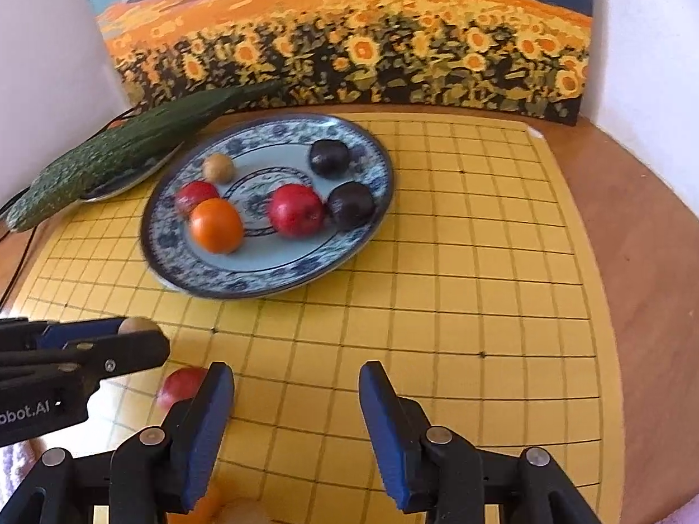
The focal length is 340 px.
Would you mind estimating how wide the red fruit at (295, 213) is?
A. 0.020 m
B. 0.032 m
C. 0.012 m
B
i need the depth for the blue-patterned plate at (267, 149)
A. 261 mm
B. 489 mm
A
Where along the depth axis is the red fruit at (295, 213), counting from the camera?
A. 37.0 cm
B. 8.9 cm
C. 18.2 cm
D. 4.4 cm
C
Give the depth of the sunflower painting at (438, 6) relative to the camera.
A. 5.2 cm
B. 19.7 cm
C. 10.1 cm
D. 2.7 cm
B
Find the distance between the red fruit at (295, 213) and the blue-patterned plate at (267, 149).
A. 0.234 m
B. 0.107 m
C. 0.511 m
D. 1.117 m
B
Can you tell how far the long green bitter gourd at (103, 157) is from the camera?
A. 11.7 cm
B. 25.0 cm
B
